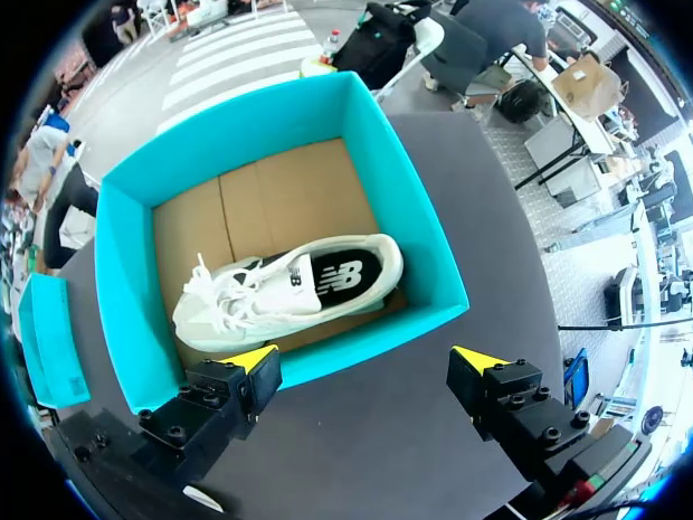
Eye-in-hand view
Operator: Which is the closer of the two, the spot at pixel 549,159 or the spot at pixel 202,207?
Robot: The spot at pixel 202,207
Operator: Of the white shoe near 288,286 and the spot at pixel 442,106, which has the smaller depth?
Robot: The white shoe near 288,286
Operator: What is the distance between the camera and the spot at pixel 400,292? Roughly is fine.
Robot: 31 cm
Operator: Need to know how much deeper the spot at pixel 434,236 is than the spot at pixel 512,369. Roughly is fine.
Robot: 14 cm
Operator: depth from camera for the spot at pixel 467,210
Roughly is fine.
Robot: 36 cm
